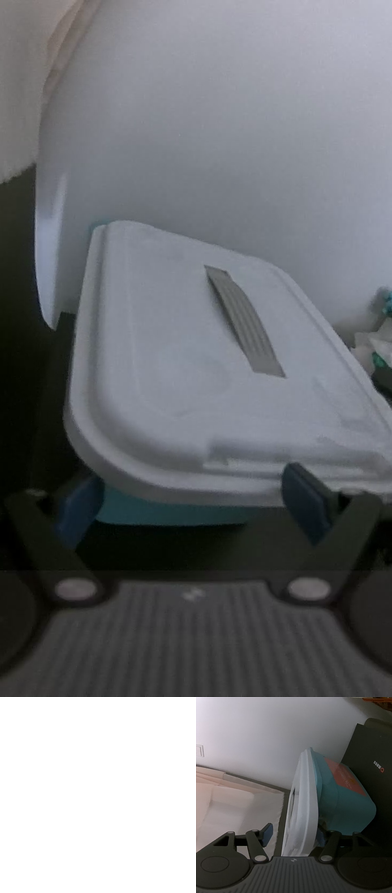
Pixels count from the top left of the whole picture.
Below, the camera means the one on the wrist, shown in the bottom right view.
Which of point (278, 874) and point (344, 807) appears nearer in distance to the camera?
point (278, 874)

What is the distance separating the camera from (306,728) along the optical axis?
1.261 ft

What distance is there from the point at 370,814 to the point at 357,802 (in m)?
0.043

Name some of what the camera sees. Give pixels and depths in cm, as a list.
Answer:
- teal box (343, 802): 17.4 cm
- dark mat (386, 793): 16.8 cm

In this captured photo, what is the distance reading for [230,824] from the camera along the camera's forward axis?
0.390 metres

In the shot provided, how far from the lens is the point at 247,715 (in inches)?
13.93

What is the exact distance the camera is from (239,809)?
45.0 centimetres

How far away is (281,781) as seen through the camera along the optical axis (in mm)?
588

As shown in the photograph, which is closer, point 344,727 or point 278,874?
point 278,874

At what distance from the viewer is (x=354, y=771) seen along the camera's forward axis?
0.303m

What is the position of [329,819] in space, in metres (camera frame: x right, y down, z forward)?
(0.058, 0.039, 0.174)

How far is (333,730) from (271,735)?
0.256 metres

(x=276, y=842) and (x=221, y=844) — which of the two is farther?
(x=276, y=842)

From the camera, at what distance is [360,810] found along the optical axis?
0.180m

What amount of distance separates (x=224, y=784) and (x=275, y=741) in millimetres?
339

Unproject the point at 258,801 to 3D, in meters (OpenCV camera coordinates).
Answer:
(-0.165, 0.028, 0.506)

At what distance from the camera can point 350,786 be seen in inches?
7.81

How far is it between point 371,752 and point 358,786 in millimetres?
116
